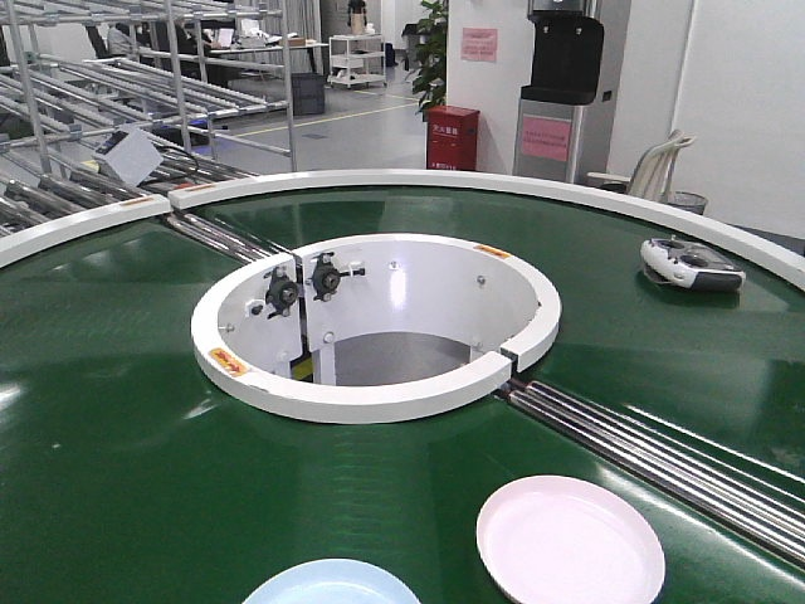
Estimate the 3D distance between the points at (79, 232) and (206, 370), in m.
0.728
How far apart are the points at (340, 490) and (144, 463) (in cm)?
25.4
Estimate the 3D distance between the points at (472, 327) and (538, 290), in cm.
26.0
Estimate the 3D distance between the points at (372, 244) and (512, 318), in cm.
34.0
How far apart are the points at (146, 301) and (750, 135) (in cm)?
317.5
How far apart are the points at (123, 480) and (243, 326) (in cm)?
44.6
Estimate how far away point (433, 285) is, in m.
1.365
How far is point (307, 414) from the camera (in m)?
0.821
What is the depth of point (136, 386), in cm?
91.5
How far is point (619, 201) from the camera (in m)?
1.591
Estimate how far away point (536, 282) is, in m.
1.142
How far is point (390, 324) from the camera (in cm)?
142.1
